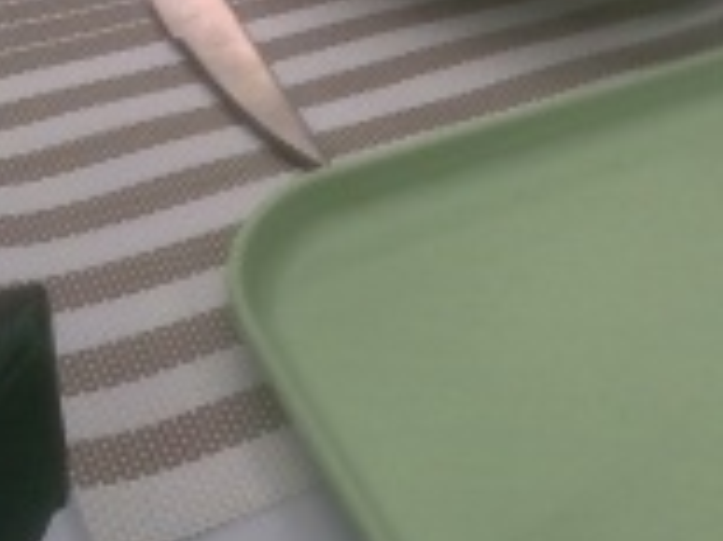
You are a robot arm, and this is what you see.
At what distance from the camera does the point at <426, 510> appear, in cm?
It's roughly 18.0 cm from the lens.
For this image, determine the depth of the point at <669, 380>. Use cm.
The depth is 20.3 cm.
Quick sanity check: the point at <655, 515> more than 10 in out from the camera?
Nope
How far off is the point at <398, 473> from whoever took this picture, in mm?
185 mm or so.
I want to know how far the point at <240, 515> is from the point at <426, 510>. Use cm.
Estimated: 3.3 cm.
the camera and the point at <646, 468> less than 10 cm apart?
Nope
